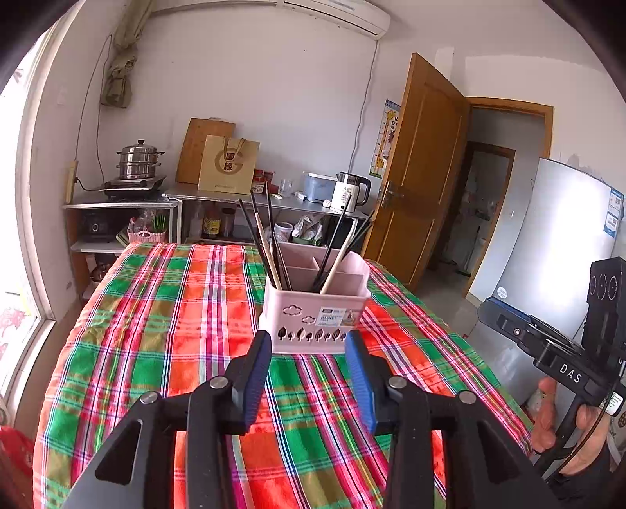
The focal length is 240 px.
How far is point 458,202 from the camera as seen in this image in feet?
9.613

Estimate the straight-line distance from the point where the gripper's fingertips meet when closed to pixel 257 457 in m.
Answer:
0.181

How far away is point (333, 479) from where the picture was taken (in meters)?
0.186

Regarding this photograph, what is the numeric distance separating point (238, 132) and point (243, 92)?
0.295 meters

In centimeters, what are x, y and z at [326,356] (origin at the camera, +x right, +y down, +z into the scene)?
(2.6, 13.0, 36.2)

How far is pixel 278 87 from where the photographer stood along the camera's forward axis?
1.253m

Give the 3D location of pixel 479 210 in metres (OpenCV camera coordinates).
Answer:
(2.778, -1.045, 3.145)

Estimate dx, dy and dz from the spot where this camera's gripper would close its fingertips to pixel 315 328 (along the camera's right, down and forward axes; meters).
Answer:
(0.008, 0.045, 0.215)

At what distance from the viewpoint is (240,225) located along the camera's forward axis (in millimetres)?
1515

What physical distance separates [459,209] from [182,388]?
3.821 metres

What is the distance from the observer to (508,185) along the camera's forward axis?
1.953m

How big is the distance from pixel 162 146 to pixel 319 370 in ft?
5.329

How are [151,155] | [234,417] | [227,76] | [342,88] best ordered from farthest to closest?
[342,88]
[227,76]
[151,155]
[234,417]

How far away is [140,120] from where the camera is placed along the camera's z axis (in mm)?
1029

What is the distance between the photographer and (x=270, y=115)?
134.6 cm

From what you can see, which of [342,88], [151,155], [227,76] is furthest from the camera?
[342,88]

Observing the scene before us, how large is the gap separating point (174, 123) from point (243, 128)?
1.572 ft

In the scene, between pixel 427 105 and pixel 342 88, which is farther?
pixel 342 88

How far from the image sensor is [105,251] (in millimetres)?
954

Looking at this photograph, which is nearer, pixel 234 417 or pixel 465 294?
pixel 234 417

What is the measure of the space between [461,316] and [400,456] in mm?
2693

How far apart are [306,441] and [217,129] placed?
1.620 m

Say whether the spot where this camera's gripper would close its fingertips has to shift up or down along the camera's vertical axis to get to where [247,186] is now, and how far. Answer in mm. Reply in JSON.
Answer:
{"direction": "up", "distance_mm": 543}

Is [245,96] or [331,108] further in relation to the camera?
[331,108]

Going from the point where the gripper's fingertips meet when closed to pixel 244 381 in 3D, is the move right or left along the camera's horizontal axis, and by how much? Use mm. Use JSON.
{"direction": "left", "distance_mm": 23}

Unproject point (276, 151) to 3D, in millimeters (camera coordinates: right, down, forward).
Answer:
(-234, -837, 1481)

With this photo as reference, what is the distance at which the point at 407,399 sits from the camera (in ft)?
0.221
